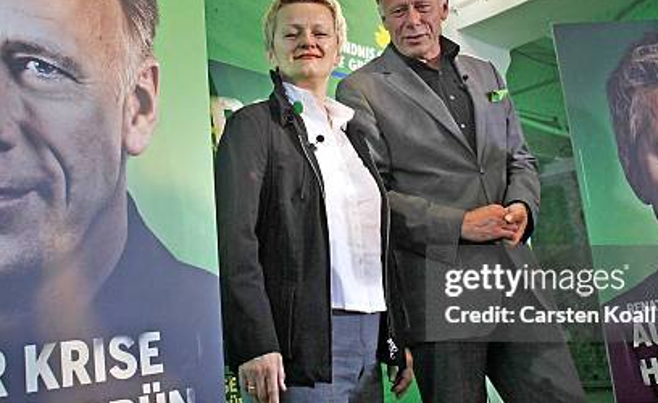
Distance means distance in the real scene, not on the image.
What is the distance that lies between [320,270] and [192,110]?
0.58 metres

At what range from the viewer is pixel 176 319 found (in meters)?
1.86

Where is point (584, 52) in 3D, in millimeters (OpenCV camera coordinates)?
(854, -499, 2351)

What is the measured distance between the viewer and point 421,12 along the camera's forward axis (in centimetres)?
226

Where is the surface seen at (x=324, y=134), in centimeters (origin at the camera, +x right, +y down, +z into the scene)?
(-1, -19, 204)

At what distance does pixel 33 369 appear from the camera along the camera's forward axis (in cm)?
164

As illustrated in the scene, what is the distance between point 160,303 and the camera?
185 cm

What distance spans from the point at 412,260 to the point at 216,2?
987mm

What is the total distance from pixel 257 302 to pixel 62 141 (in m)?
0.64

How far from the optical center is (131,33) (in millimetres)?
1943

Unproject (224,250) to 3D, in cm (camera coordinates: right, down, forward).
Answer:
(-28, 13, 193)

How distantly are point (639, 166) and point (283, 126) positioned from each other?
1154 millimetres

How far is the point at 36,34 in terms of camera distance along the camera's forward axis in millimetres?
1770

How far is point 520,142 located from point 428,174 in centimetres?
36

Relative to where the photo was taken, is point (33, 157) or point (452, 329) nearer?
point (33, 157)

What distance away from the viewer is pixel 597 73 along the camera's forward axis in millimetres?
2332

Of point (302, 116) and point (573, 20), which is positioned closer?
point (302, 116)

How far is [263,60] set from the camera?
212 centimetres

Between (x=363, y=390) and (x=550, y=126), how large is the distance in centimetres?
106

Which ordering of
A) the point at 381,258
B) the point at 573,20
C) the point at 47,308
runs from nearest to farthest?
1. the point at 47,308
2. the point at 381,258
3. the point at 573,20

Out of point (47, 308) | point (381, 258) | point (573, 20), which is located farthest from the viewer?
point (573, 20)

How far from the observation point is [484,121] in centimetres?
215

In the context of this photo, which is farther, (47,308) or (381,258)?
(381,258)
